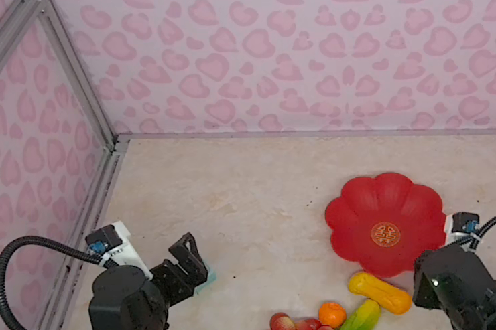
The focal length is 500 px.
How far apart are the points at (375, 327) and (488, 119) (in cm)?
62.2
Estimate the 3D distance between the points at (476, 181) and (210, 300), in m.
0.639
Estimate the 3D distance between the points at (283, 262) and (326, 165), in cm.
27.5
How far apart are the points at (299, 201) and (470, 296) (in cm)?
56.9
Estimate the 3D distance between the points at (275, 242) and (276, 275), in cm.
7.6
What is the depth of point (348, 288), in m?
0.958
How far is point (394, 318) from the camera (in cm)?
92.1
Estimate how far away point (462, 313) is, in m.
0.611
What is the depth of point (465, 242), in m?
0.685
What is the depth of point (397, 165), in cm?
118.8
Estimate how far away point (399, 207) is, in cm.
108.3
